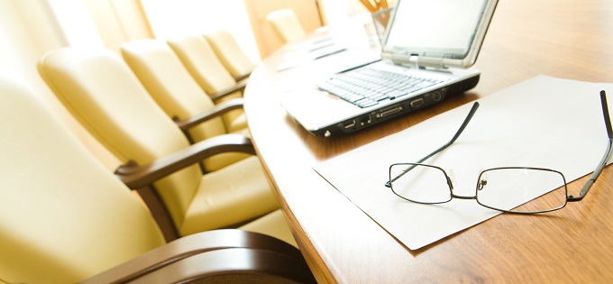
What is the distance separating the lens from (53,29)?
2.64m

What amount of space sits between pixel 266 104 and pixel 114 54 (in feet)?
2.14

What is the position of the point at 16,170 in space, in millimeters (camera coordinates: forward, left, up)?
(653, 491, -49)

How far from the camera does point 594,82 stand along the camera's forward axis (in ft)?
1.79

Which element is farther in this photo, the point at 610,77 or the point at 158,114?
the point at 158,114

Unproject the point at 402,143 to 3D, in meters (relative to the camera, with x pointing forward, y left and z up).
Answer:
(0.54, -0.13, 0.00)

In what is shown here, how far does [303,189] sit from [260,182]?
28.1 inches

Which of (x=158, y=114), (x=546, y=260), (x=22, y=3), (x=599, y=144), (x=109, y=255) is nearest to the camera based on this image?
(x=546, y=260)

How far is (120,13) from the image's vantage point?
11.1 feet

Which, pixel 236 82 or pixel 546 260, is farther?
pixel 236 82

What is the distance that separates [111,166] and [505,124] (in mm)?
2944

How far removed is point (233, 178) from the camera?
1311 millimetres

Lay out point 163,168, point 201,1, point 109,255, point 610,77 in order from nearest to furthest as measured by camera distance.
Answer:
point 610,77 → point 109,255 → point 163,168 → point 201,1

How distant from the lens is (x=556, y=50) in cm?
74

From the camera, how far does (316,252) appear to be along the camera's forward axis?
0.37 meters

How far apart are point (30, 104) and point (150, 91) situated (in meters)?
0.78

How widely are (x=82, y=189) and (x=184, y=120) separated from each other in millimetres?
838

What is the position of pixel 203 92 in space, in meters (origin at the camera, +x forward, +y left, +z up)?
(2.00, 0.54, 0.26)

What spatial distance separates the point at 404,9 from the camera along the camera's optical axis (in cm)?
101

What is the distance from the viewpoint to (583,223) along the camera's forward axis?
0.31 m

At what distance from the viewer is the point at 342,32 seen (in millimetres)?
2172

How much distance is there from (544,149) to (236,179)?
39.9 inches

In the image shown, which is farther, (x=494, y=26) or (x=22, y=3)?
(x=22, y=3)
